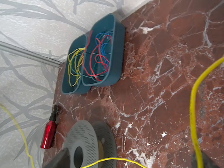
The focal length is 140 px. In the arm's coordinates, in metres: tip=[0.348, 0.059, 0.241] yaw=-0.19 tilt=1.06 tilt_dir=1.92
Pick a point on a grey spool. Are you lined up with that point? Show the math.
Grey spool: at (85, 155)
Spot straight below the gripper: (216, 140)
Offset right in the picture ≈ -0.322 m
Offset up in the picture ≈ -0.042 m
Picture right, in the arm's axes = (cos(yaw), sin(yaw)) = (cos(-0.19), sin(-0.19)) = (0.982, -0.189)
Picture up, in the arm's axes = (-sin(yaw), cos(yaw)) = (0.189, 0.982)
Move = offset right · picture right + offset up · picture up = -0.322 · (0.982, -0.189) + (-0.042) · (0.189, 0.982) = (-0.324, 0.020) m
New position = tip + move = (0.348, 0.059) + (-0.324, 0.020) = (0.024, 0.079) m
Distance to move = √((-0.324)² + 0.020²) = 0.325 m
Lined up (within 0.02 m)? 0.325 ≥ 0.02, so no
